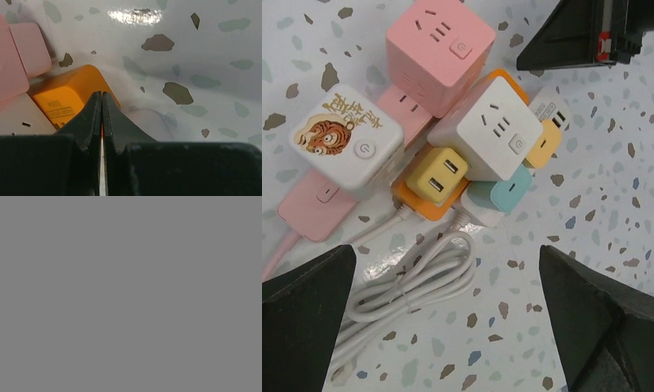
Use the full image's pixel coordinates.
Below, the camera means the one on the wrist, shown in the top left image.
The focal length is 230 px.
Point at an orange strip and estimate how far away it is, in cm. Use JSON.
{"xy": [67, 95], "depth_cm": 16.6}
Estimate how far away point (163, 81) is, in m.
0.155
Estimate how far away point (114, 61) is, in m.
0.168
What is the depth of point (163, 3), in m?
0.129
